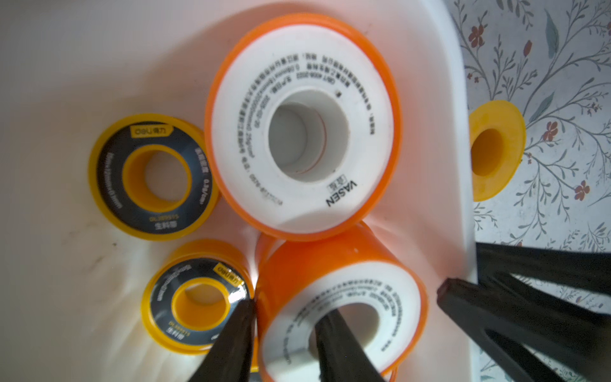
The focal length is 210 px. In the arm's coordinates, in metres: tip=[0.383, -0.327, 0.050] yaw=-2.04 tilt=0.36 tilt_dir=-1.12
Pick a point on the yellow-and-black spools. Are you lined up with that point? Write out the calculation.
Yellow-and-black spools: at (152, 175)
Going straight down, the gripper lands at: (291, 310)
Offset right in the image ≈ -0.062 m
Offset up in the image ≈ 0.054 m
Image right, in the arm's axes = (cos(yaw), sin(yaw)) = (cos(-2.04), sin(-2.04)) = (-0.452, -0.892)
Image up, in the arm's axes = (-sin(yaw), cos(yaw)) = (0.892, -0.452)
Move = offset right · image right + offset up · image up = -0.062 · (-0.452, -0.892) + 0.054 · (0.892, -0.452) = (0.076, 0.031) m
New position = tip + move = (0.383, -0.327) + (0.076, 0.031) = (0.459, -0.296) m
Length of the move = √(0.076² + 0.031²) = 0.082 m
Lined up (within 0.02 m)? 0.082 ≥ 0.02, so no
